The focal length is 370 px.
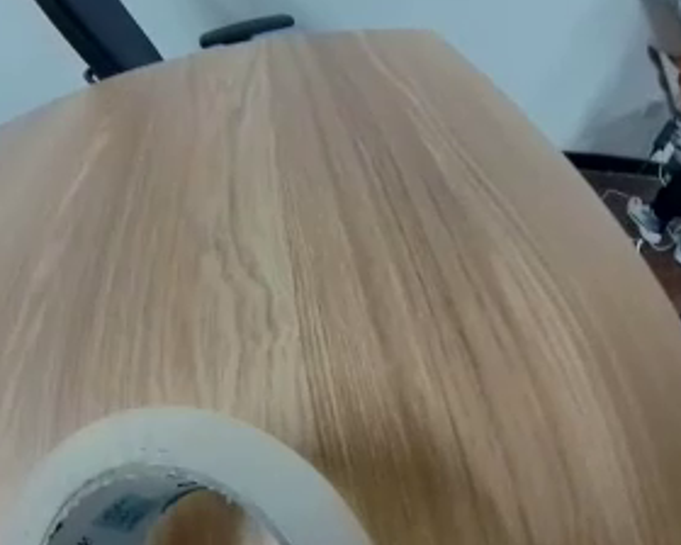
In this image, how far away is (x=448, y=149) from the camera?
273 millimetres

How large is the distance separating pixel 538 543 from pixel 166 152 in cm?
34.1

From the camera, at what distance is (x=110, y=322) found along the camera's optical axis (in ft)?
0.572

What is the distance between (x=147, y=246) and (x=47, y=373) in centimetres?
9.1

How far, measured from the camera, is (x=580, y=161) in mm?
1498

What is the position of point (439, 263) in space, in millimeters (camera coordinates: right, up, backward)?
(52, 6, -196)

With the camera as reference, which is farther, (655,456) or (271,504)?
(655,456)

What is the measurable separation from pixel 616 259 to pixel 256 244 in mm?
215

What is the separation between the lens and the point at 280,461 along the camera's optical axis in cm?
7.7

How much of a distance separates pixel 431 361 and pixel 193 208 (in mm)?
173

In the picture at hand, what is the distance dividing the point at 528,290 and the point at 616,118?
178.7cm

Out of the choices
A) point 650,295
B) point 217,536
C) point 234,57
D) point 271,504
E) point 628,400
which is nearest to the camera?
point 271,504

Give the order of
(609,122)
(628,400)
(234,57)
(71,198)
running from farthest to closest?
(609,122) → (234,57) → (71,198) → (628,400)

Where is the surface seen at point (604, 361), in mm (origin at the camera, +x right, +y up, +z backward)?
(132, -37, -156)

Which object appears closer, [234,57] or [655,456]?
[655,456]

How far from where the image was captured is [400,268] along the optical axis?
0.194 m

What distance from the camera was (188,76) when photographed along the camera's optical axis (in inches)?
15.56

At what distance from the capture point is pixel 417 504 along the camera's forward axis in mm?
116

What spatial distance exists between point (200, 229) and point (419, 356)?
0.147 metres

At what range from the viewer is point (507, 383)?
0.489 ft

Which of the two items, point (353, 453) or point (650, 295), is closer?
point (353, 453)

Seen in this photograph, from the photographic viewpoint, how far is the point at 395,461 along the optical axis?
0.127m

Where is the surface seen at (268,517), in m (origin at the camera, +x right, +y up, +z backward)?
(-0.016, -0.053, -0.068)
